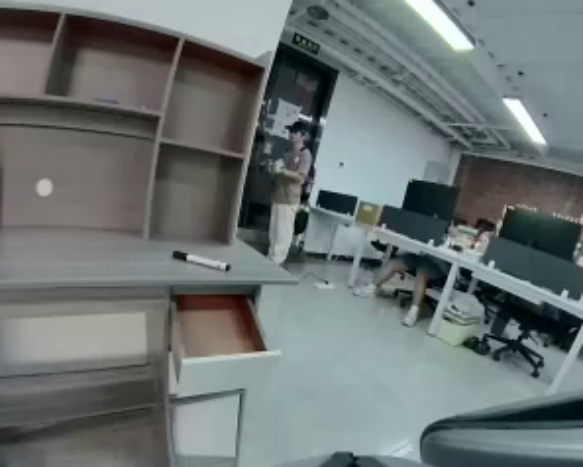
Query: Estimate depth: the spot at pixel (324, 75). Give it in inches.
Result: roughly 167.8in
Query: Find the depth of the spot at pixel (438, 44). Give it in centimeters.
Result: roughly 301.8cm
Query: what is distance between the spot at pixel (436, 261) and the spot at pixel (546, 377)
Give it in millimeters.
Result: roughly 1582mm
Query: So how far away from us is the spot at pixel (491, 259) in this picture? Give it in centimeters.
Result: roughly 199.6cm
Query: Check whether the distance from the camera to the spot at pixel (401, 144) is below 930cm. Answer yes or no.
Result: yes
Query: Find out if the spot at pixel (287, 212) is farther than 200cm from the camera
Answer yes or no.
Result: yes
